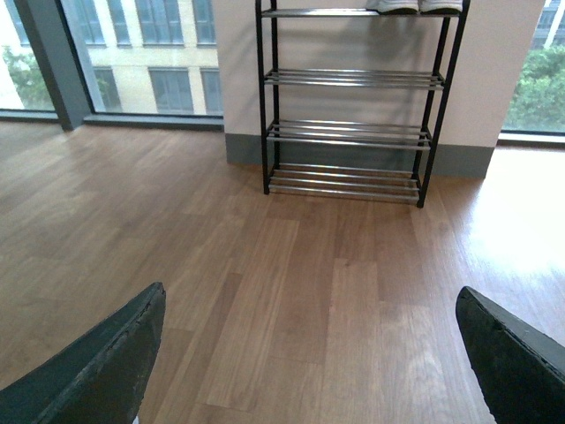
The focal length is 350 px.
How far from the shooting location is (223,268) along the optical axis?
86.0 centimetres

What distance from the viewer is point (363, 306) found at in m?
0.75

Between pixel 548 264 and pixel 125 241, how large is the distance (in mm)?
1091

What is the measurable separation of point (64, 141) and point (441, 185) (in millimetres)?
1636

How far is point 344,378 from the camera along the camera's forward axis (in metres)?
0.62

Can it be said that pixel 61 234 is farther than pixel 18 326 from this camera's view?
Yes

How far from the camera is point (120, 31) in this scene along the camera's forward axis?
5.232 ft

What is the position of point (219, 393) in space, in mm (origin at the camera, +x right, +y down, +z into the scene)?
(-109, 304, 599)

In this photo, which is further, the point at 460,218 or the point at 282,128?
the point at 282,128

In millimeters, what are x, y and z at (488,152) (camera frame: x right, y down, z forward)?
(728, -226, 1234)

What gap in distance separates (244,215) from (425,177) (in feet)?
1.95

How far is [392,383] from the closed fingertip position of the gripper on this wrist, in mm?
602

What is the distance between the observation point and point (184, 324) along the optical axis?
0.72 meters

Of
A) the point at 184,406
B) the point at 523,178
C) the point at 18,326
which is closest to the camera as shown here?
the point at 184,406

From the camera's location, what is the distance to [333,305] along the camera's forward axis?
757 millimetres

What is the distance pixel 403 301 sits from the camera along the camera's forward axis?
760 millimetres

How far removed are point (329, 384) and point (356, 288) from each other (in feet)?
0.80

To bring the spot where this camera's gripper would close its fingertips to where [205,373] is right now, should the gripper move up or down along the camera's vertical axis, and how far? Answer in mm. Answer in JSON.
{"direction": "down", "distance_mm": 261}

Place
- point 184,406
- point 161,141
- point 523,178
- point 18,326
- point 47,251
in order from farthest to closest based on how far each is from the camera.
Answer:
point 161,141
point 523,178
point 47,251
point 18,326
point 184,406

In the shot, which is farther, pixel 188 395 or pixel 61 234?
pixel 61 234

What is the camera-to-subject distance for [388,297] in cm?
77.2

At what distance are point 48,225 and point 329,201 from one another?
85.4cm

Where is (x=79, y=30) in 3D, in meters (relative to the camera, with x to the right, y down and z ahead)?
(-0.952, -0.869, 1.626)

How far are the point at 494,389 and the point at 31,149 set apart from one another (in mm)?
1897

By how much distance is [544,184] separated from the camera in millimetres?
1212

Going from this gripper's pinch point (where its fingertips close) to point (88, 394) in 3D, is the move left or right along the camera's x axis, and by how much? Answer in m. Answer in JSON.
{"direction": "left", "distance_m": 0.044}

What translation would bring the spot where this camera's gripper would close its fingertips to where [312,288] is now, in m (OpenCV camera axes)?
(0.061, 0.141, 0.700)
